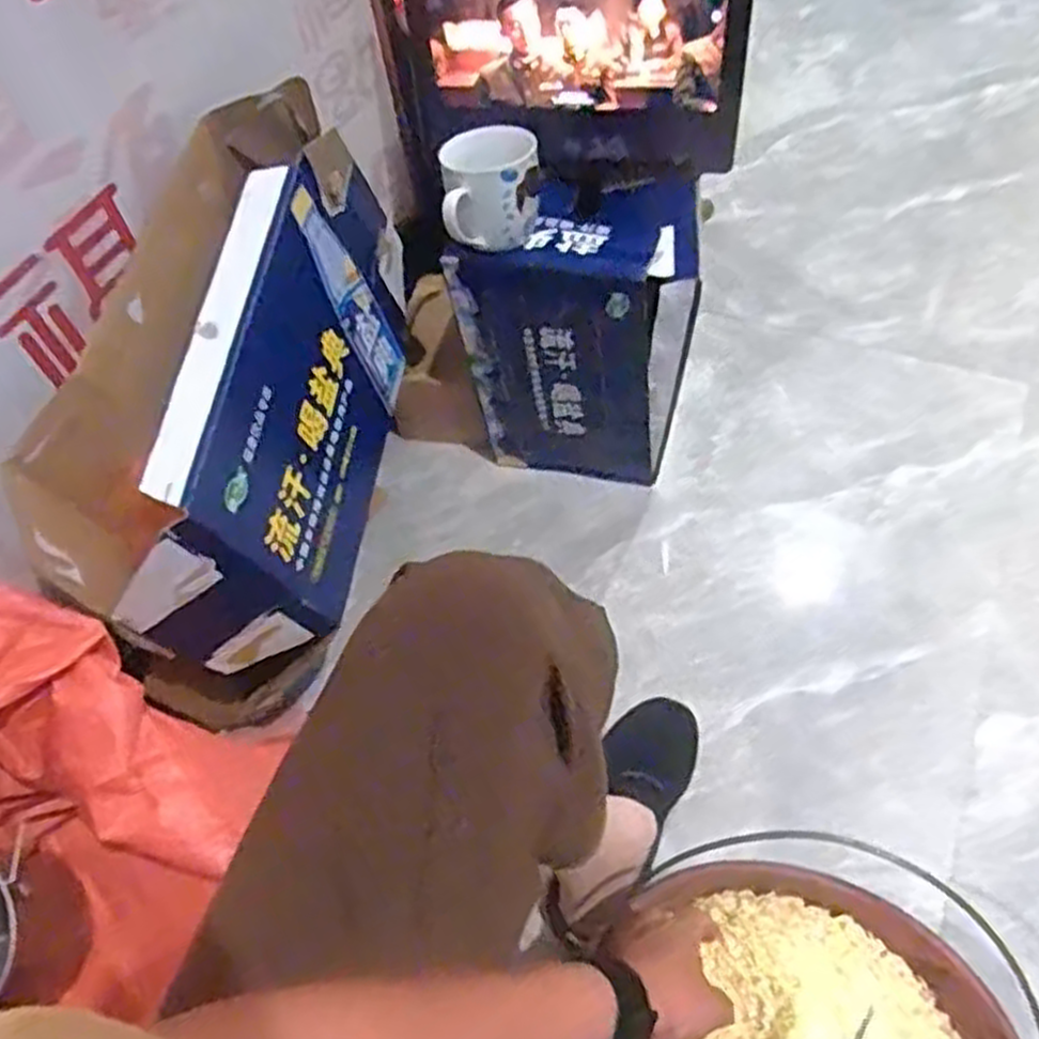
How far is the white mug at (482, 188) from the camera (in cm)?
76.0
